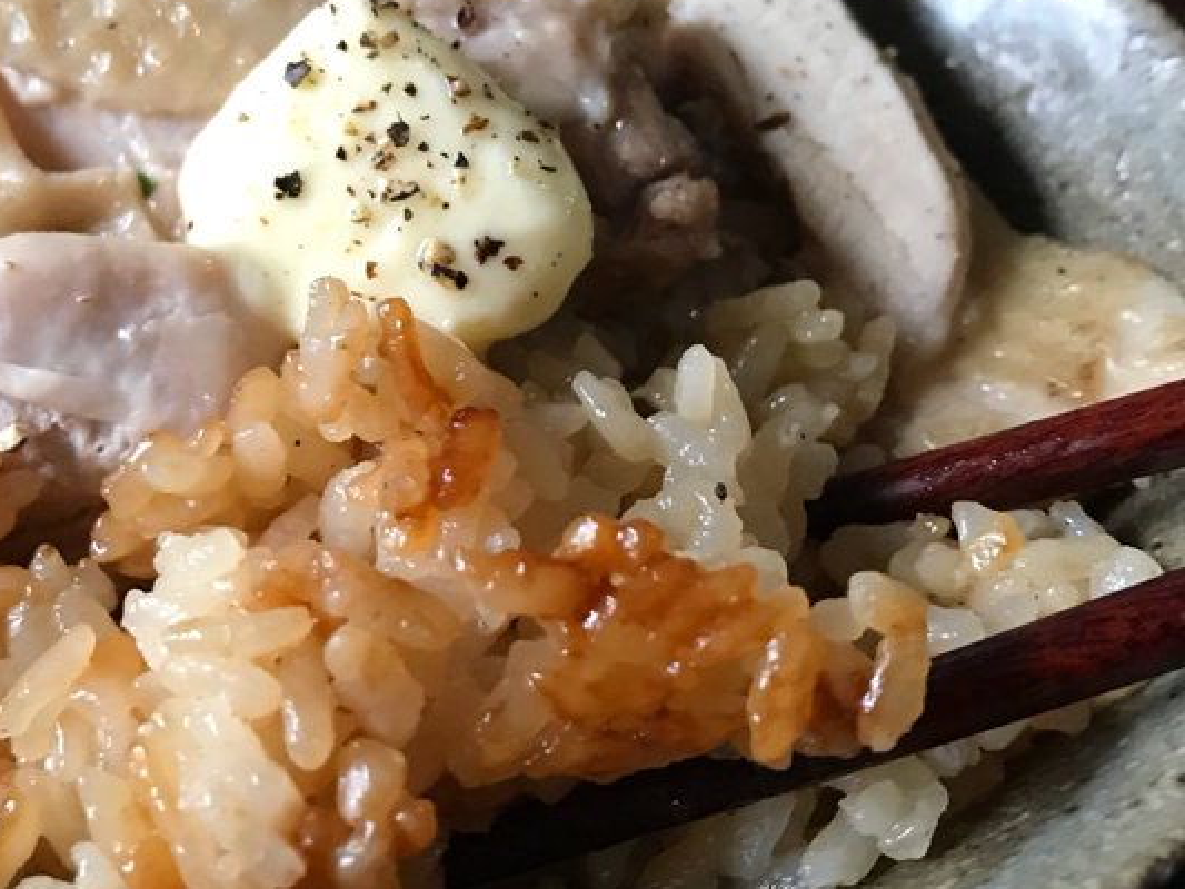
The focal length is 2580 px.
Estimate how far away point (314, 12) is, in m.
0.193
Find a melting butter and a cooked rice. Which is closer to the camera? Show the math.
Melting butter: pixel (387, 178), depth ≈ 18.5 cm
Cooked rice: pixel (394, 636), depth ≈ 16.4 cm
Compare the depths: 16.4 < 18.5
Closer to the camera: cooked rice
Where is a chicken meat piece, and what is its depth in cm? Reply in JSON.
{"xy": [234, 14], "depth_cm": 19.5}
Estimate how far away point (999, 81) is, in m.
0.224
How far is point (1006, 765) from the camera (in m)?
0.180
